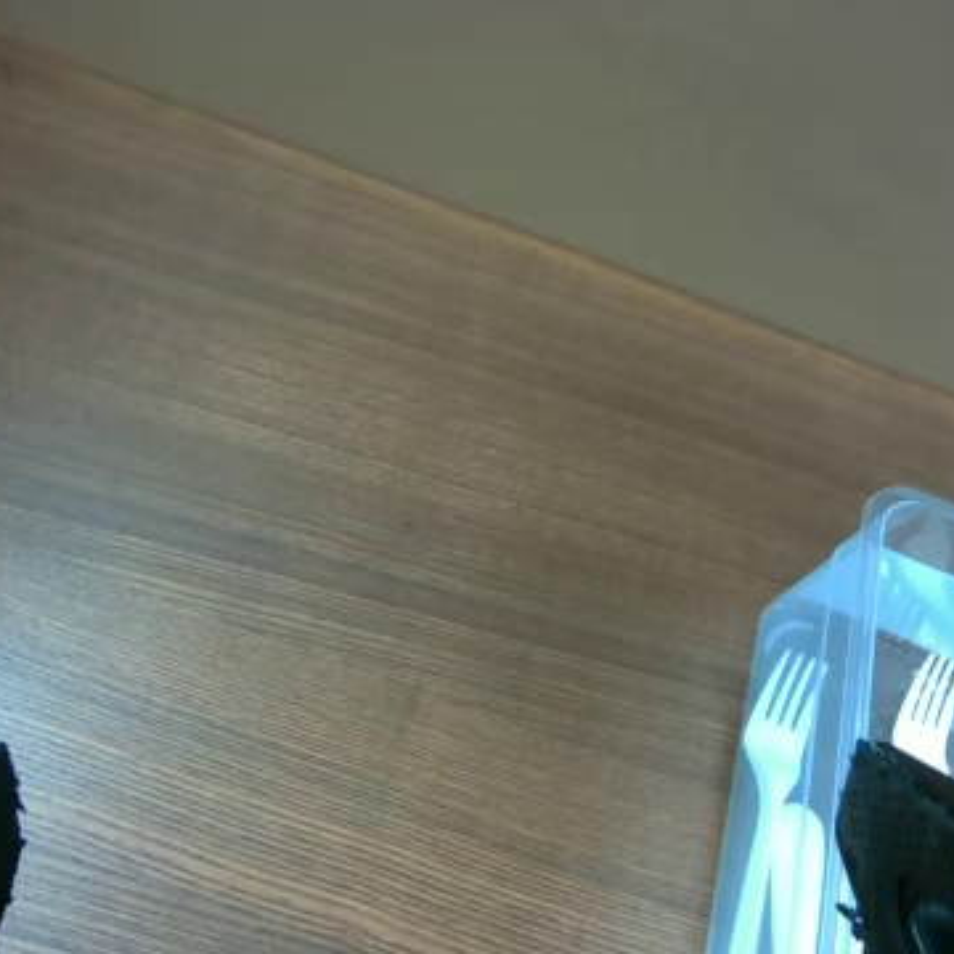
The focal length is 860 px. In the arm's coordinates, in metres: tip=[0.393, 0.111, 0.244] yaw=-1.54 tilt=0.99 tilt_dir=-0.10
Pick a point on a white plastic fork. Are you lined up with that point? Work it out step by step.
White plastic fork: pixel (936, 690)
Going straight down, the gripper lands at: (288, 915)
Gap right in the image ≈ 0.300 m
Gap up in the image ≈ 0.101 m
Image right, in the arm's axes = (cos(yaw), sin(yaw)) = (cos(-1.54), sin(-1.54)) = (0.031, -1.000)
Image up, in the arm's axes = (-sin(yaw), cos(yaw)) = (1.000, 0.031)
Move = gap right × image right + gap up × image up = 0.300 × (0.031, -1.000) + 0.101 × (1.000, 0.031) = (0.110, -0.297) m
Target = tip + move = (0.393, 0.111) + (0.110, -0.297) = (0.503, -0.186) m
Distance to move = √(0.110² + (-0.297)²) = 0.317 m
Lined up (within 0.02 m)? 0.317 ≥ 0.02, so no
